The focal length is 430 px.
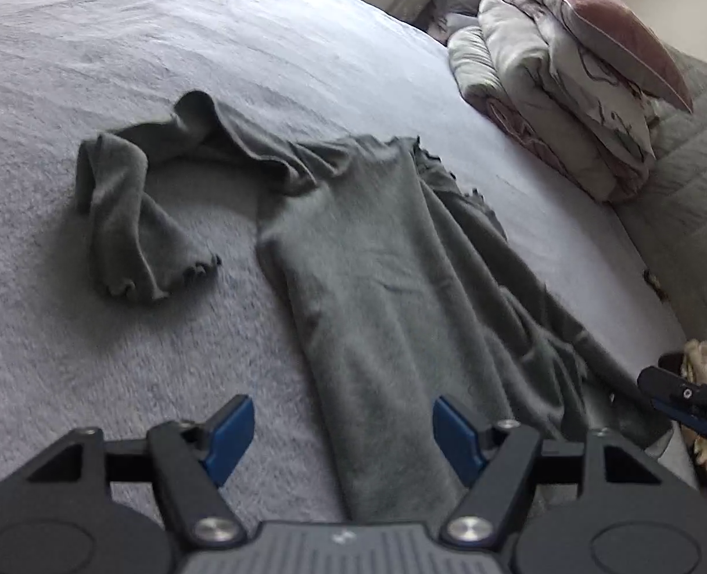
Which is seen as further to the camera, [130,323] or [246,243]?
[246,243]

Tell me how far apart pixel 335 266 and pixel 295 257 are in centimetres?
3.7

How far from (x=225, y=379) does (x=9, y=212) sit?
0.162 m

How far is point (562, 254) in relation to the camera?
1.926ft

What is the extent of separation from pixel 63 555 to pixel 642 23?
1.134 meters

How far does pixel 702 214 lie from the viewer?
817 mm

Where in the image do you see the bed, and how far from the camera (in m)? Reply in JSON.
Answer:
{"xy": [28, 344], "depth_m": 0.157}

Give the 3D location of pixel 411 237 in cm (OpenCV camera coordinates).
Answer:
(5.1, -4.3, 37.5)

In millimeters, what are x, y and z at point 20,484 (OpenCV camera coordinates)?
(-64, 37, 58)

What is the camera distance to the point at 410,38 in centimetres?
116.2

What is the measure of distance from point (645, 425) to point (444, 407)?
354mm

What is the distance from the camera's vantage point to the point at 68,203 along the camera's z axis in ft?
0.706

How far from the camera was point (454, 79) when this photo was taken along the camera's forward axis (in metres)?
1.023

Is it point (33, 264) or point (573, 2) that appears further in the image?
point (573, 2)

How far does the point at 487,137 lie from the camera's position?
77.1 cm

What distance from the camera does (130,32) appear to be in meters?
0.378

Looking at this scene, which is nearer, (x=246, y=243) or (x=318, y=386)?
(x=318, y=386)

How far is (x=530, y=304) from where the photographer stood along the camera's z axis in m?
0.397
